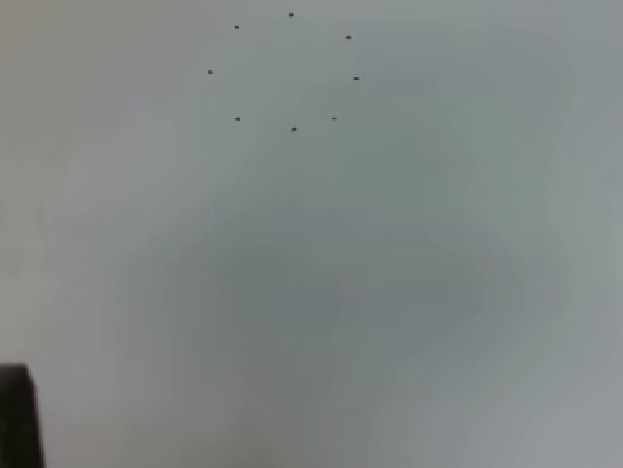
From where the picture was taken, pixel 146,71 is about 52.3 centimetres away.
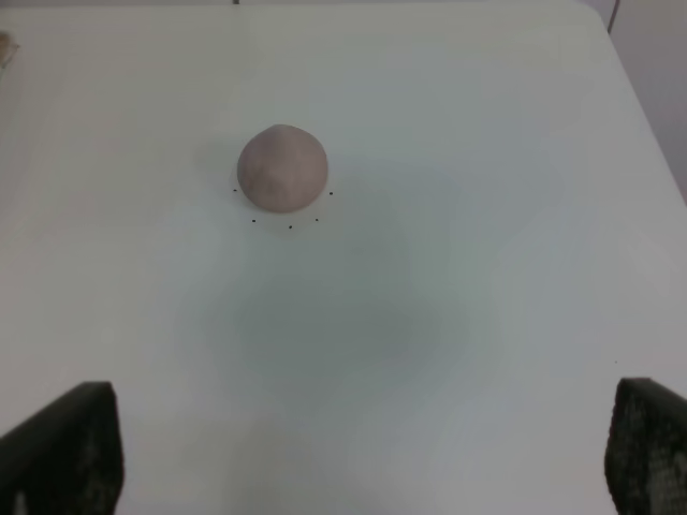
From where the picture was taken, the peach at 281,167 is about 47.2 centimetres away.
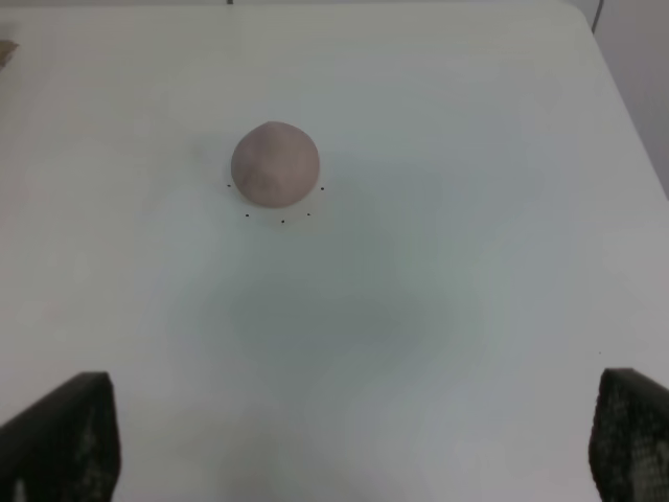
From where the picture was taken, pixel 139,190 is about 51.5 centimetres away.
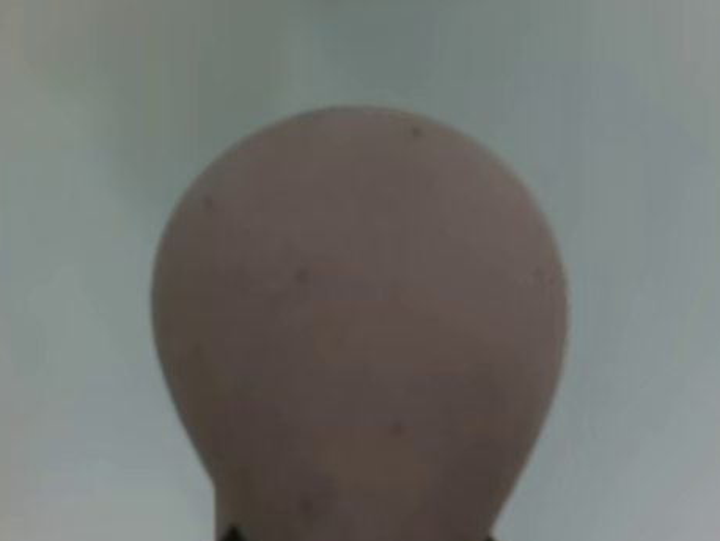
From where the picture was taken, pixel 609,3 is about 24.6 centimetres away.
